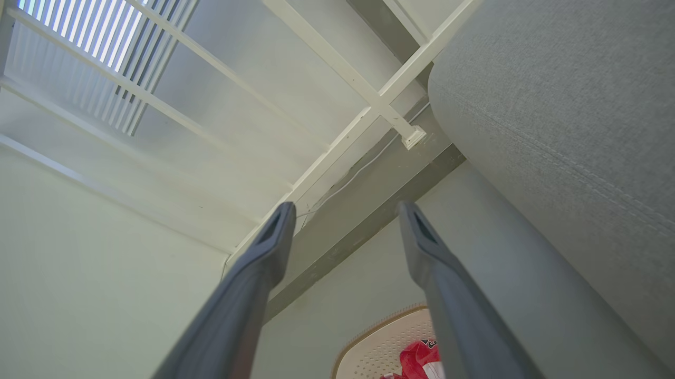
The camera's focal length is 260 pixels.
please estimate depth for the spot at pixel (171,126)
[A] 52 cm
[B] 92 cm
B
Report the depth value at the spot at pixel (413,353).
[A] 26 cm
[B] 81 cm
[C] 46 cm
C
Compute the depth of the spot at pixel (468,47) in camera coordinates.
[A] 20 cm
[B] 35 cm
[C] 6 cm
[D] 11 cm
B
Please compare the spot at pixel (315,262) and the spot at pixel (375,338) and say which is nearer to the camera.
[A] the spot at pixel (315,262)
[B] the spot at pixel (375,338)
B
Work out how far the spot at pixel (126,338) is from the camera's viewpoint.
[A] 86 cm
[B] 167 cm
A
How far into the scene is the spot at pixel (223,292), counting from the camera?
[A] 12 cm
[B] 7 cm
B
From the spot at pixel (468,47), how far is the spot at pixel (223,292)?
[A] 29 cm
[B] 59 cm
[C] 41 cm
C
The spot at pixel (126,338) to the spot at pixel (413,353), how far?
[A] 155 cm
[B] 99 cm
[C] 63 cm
B
